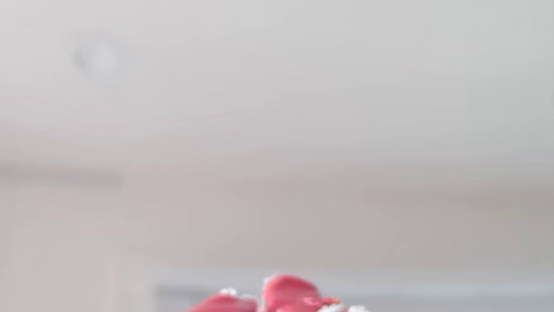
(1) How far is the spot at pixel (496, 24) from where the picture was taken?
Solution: 6.7 ft
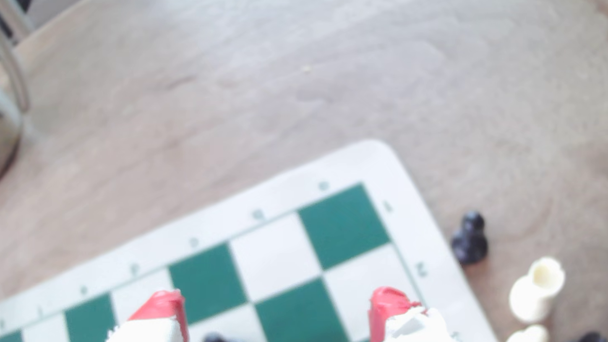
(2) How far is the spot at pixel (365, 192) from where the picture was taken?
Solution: 0.9 ft
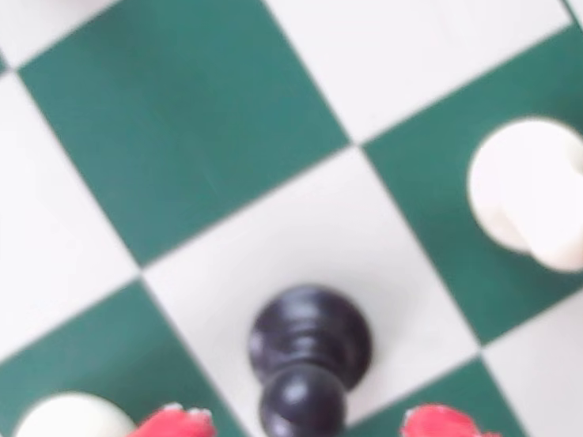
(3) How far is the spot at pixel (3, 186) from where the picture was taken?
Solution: 0.5 ft
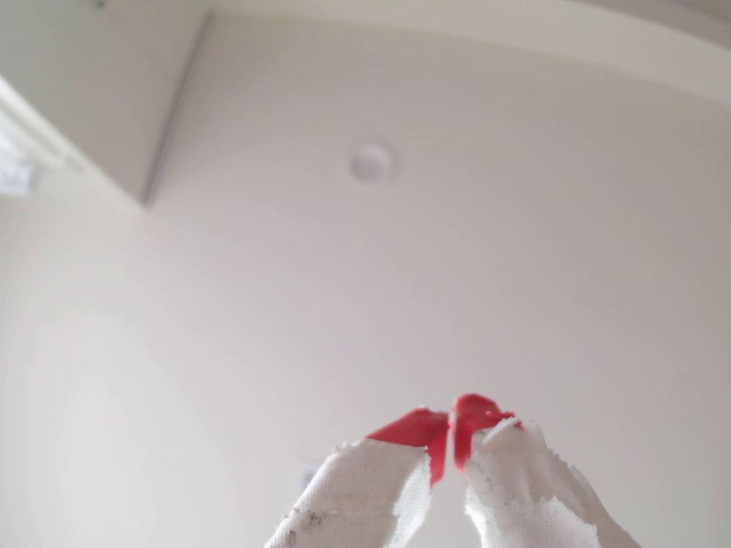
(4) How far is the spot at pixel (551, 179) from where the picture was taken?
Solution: 4.0 ft
